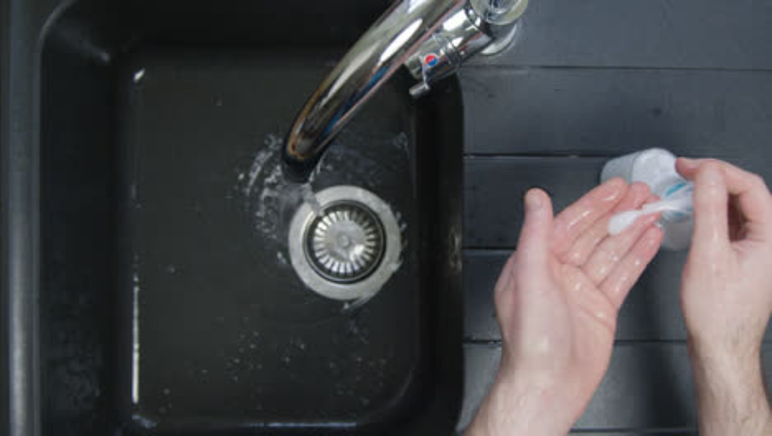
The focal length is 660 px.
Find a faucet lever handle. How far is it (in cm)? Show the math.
Location: (447, 50)
Opposite edges: (411, 88), (479, 18)
Size in pixels = sqrt((479 - 411)**2 + (88 - 18)**2) = 98 px
Real size ~ 7.2 cm
Distance = focal length * real size / size in pixels = 660 * 7.2 / 98 = 48.5 cm
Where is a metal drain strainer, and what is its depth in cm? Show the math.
Location: (345, 243)
Opposite edges: (329, 189), (362, 298)
Size in pixels = sqrt((362 - 329)**2 + (298 - 189)**2) = 114 px
Real size ~ 11.5 cm
Distance = focal length * real size / size in pixels = 660 * 11.5 / 114 = 66.6 cm
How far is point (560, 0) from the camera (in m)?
0.573
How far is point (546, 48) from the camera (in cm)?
57.0
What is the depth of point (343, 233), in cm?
66.8
